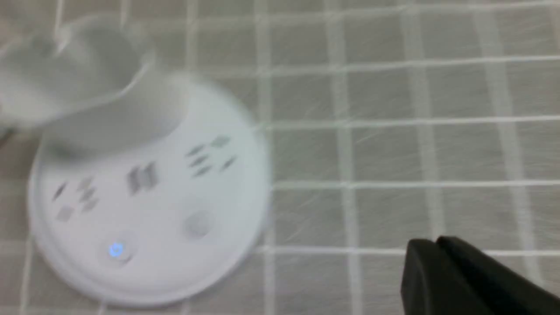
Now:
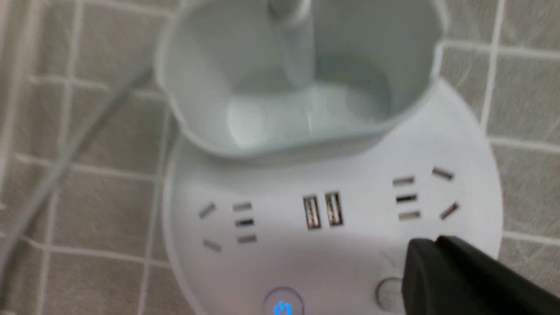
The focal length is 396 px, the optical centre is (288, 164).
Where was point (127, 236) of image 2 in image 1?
[10, 232]
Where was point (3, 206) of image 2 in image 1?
out of view
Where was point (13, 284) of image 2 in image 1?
out of view
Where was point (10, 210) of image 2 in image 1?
out of view
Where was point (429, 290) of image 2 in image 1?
on the gripper
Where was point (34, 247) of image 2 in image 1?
out of view
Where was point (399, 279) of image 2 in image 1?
[199, 215]
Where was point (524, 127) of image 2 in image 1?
[293, 111]
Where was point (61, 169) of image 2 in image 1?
out of view
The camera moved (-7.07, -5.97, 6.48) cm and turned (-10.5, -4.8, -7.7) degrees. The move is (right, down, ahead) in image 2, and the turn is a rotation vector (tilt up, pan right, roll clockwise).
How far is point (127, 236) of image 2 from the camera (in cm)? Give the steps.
In image 1: (10, 232)
Lens distortion: small
Corrected for the turn = (10, 232) rotated by (10.5, 4.8, 7.7) degrees = (57, 124)
Parallax in y = 124 - 236 = -112 px
Pixels from centre = 124 - 164 = -40 px
Depth = (focal length * move down - pixels from centre * move ahead) / parallax = (396 * (-5.97) - (-40) * 6.48) / (-112) = (-2364.12 - (-259.2)) / (-112) = -2104.92 / (-112) = 18.8 cm
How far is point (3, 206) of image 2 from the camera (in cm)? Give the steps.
In image 1: out of view, so can't triangulate
Estimated depth: about 19.3 cm
